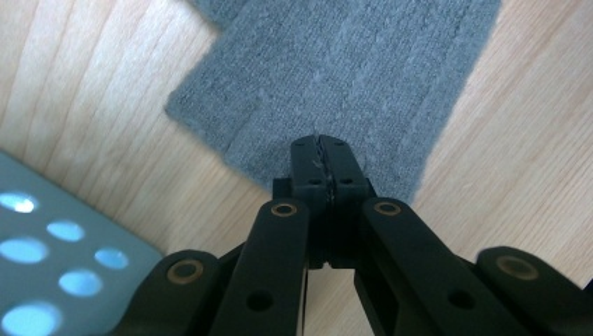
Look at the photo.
The point at column 389, row 51 appears at a camera distance of 10.7 centimeters.
The point at column 20, row 52 is at a depth of 10.0 centimeters.
The point at column 369, row 210 has a depth from the camera of 7.5 centimeters.
